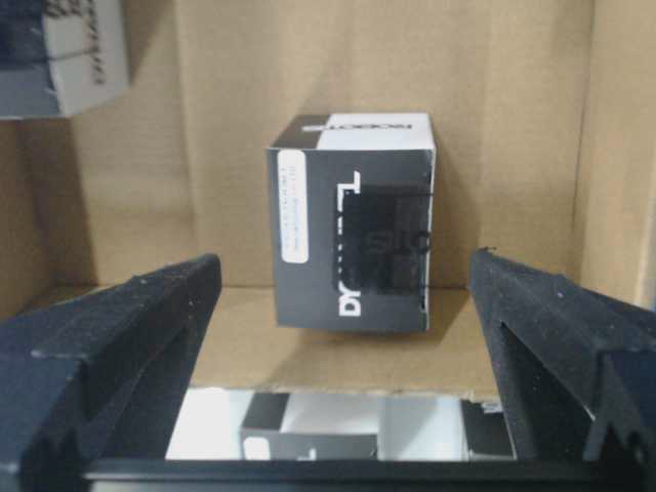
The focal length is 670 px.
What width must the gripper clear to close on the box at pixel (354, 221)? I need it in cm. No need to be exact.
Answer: 5 cm
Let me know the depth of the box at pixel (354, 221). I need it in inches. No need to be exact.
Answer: 8 in
